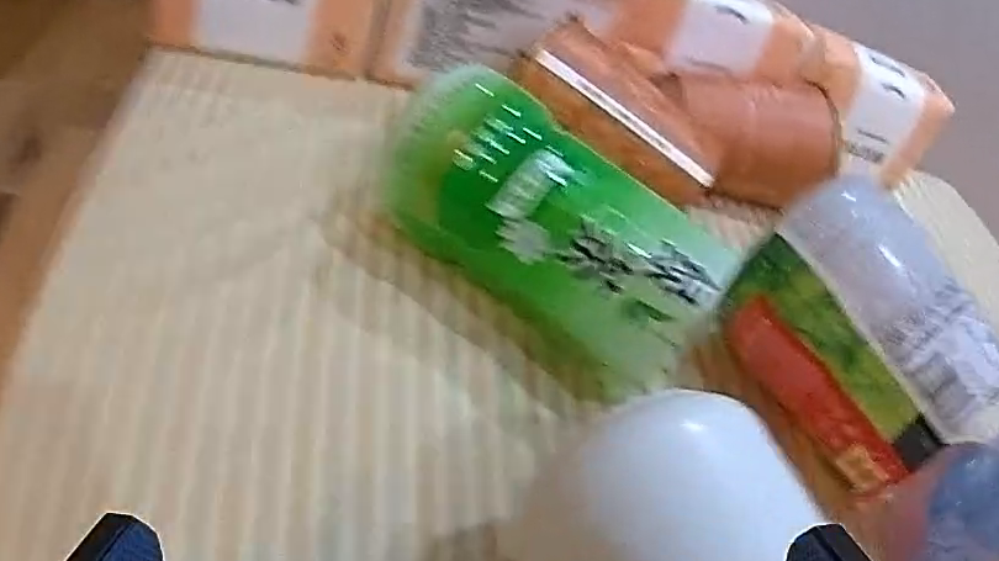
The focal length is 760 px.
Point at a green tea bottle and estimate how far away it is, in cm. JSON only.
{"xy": [487, 184], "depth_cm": 23.5}
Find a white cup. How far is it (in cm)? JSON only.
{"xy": [653, 534], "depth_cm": 14.9}
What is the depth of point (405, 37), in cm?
33.7
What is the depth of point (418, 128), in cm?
24.0
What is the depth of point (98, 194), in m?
0.252
